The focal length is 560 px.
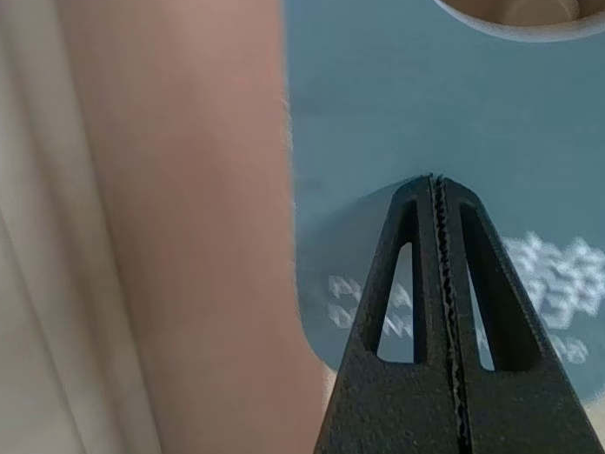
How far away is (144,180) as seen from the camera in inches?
20.29

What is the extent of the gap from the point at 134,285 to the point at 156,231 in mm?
99

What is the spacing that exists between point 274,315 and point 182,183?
13.5cm

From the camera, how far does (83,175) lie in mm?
523

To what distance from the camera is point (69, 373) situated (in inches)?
22.19

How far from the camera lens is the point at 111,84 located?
476mm

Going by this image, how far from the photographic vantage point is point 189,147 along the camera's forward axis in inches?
17.89

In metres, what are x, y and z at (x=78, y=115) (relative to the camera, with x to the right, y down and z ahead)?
(-0.189, -0.096, 0.506)

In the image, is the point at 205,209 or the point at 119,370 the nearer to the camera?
the point at 205,209

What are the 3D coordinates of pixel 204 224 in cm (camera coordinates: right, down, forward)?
(-8.2, -0.2, 49.3)

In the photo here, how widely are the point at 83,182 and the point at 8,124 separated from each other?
0.283ft

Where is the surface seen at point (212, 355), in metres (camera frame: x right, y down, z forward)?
(-0.090, 0.128, 0.583)

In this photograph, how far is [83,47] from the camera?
0.47 meters

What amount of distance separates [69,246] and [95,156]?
0.08 meters

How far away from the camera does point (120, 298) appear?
606mm

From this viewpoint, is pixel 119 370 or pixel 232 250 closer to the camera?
pixel 232 250

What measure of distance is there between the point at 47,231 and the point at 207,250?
133mm

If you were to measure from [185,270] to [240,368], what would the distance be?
0.364 ft

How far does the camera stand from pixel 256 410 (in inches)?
22.95

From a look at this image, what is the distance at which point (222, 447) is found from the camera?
67.0 cm
